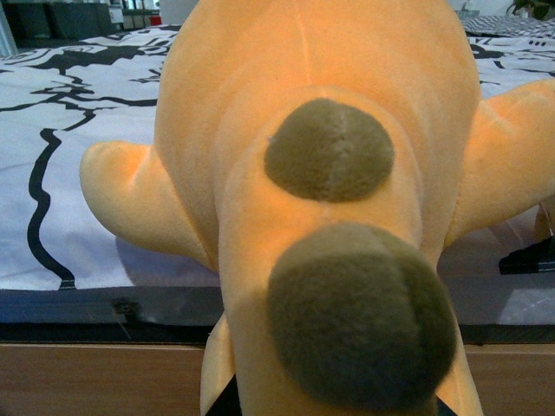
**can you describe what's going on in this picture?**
a big orange plush toy fills most of the view, with two rounded brownish-green patches on it facing the camera. it's in front of a white fabric with black line drawings, and there's a strip of wood-toned surface along the bottom. some blurry bits of a room show at the top.

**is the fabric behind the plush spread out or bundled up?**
spread out

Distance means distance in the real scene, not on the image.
**Determine the distance from the spot at pixel column 8, row 188 to the spot at pixel column 282, row 61. No need to be exact. Reply in plain English.**
They're about 189 millimetres apart.

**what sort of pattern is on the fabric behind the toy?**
it's white with bold black wavy lines and shapes.

**I'd like the distance from the camera to the black-and-white cover at column 79, row 130. No need to be exact. Reply in plain English.**
248 millimetres.

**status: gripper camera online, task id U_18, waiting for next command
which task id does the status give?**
U_18

**How far is the spot at pixel column 325, row 250 from the black-and-white cover at column 79, row 130? No need to be exact. Reply in plain English.**
Around 251 millimetres.

